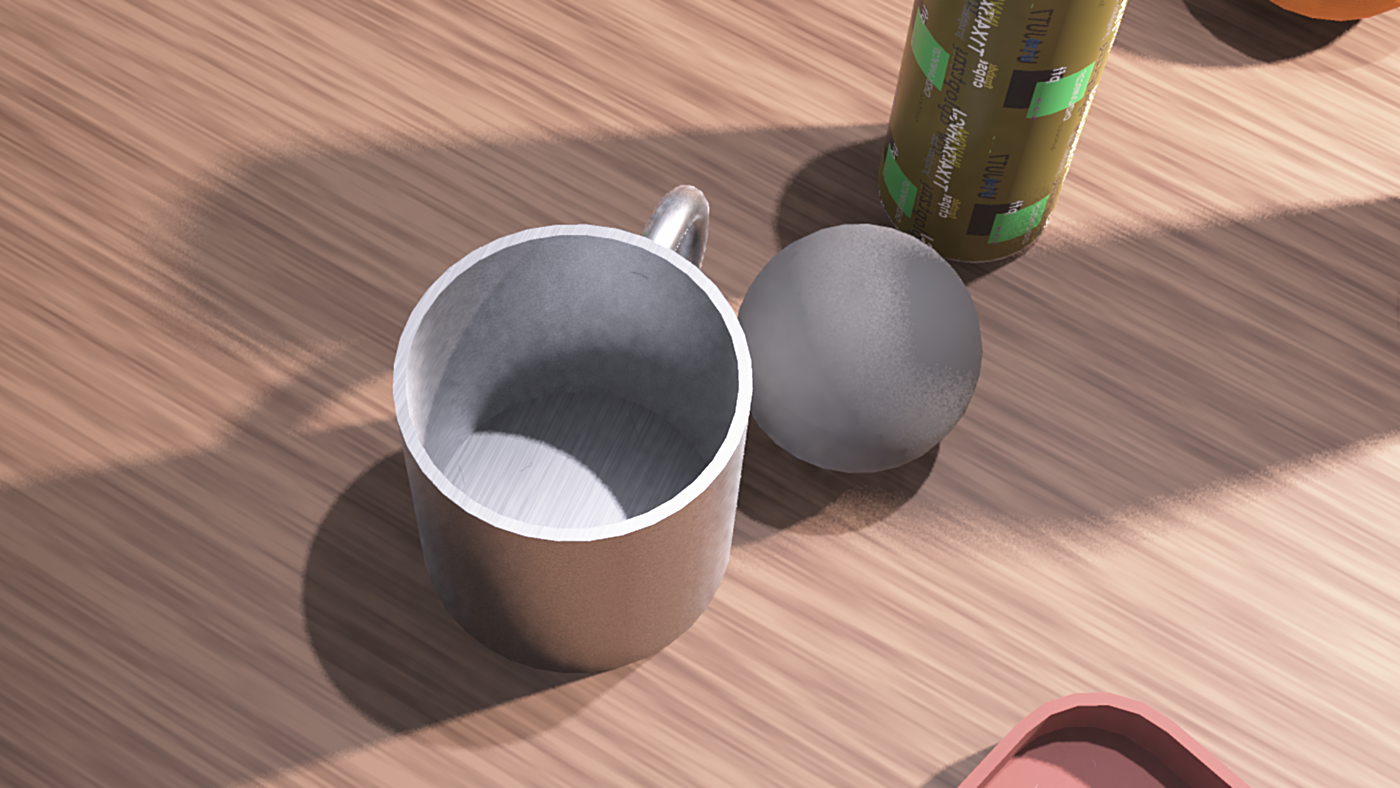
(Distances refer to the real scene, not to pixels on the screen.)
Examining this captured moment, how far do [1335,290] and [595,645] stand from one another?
0.812 feet

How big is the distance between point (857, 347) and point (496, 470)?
110 mm

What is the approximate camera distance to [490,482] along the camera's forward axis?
1.872 feet

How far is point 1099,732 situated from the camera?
546 millimetres

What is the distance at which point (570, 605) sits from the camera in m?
0.51

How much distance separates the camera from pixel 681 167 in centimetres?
62.6

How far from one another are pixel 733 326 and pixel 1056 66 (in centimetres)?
10.8

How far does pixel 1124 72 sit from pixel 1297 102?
54mm

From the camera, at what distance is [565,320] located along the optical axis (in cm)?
54.9

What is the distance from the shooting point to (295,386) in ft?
1.92

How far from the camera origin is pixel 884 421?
1.753ft

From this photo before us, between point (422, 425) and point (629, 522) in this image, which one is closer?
point (629, 522)

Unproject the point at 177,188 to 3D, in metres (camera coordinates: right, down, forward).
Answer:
(-0.154, -0.060, 0.615)

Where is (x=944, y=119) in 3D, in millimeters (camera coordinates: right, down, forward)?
(65, -73, 556)

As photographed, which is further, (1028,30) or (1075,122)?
(1075,122)

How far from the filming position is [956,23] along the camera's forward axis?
1.717 feet

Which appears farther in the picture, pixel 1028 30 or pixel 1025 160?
pixel 1025 160
